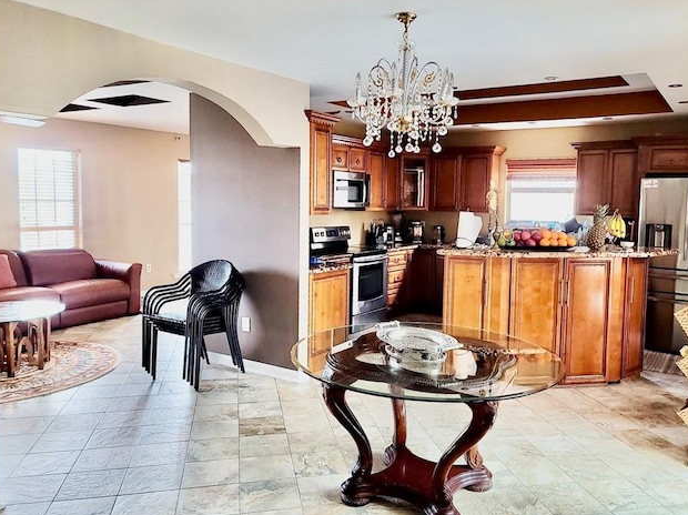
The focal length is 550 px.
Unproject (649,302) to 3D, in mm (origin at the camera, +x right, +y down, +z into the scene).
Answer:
(3223, 474, 5832)

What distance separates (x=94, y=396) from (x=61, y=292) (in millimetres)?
2407

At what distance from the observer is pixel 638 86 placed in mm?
5108

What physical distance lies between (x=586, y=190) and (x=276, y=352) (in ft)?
13.3

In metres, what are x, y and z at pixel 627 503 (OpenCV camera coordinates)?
(1.43, 1.24, 2.79)

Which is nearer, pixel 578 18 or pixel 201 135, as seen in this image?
pixel 578 18

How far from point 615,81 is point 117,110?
206 inches

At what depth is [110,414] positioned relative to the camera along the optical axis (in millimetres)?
3902

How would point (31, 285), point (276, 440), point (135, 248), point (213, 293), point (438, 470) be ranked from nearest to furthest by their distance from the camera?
1. point (438, 470)
2. point (276, 440)
3. point (213, 293)
4. point (31, 285)
5. point (135, 248)

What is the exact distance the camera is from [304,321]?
183 inches

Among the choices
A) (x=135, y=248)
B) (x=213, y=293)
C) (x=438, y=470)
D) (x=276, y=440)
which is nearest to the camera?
(x=438, y=470)

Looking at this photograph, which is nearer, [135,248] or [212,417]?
[212,417]

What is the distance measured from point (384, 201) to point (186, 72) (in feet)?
12.8

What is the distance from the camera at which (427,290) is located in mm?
7320

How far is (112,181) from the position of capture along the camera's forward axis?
761 cm

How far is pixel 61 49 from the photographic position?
2832 mm

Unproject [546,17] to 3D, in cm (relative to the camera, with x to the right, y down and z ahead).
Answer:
(104, -123, 284)

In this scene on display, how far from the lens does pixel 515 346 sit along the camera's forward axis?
3087mm

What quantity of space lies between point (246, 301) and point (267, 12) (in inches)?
105

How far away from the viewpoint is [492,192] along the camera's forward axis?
5.76 meters

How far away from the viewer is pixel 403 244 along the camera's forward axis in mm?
7318

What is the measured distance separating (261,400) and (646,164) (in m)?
4.58

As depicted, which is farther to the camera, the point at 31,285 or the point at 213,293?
the point at 31,285
